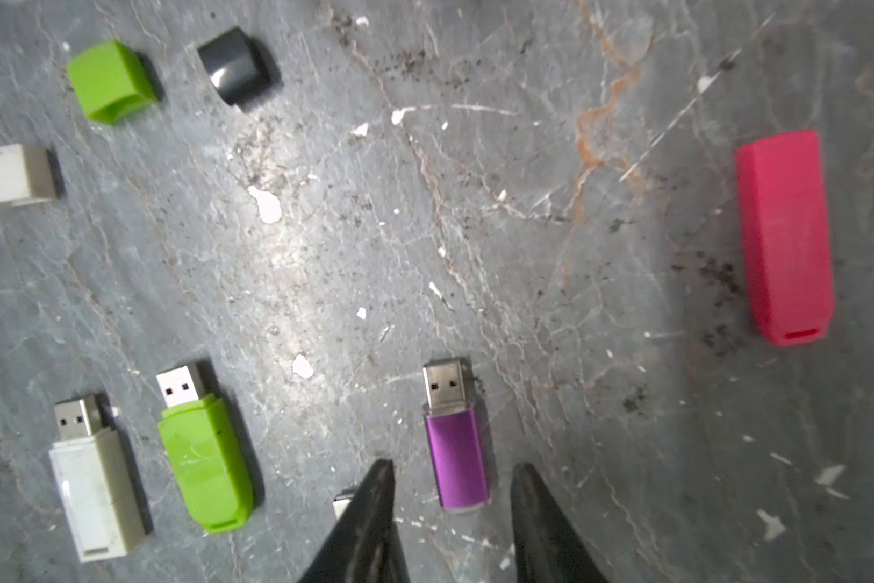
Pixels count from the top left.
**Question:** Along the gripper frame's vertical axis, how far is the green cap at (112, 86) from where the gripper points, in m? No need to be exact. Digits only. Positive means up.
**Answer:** 0.09

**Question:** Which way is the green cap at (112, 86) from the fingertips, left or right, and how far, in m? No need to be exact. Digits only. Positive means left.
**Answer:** 0.11

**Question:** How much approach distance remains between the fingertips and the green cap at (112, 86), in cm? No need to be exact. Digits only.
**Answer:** 6

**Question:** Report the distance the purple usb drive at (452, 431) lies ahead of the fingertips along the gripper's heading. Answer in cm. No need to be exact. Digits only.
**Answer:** 2

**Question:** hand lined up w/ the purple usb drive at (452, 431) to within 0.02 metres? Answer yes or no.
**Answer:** Yes

